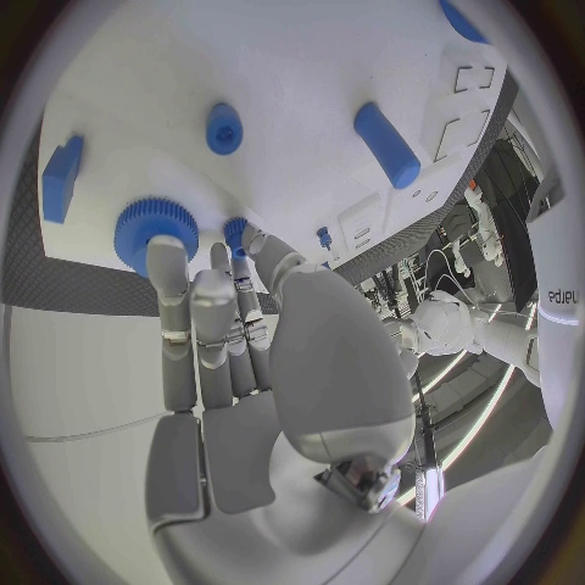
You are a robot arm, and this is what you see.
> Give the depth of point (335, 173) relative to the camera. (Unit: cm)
Estimated at 9.9 cm.
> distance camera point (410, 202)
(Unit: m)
Roughly 0.173 m.
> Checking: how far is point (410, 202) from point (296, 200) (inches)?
~6.8 in
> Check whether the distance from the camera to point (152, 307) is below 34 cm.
yes
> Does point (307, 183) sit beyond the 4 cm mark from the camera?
yes
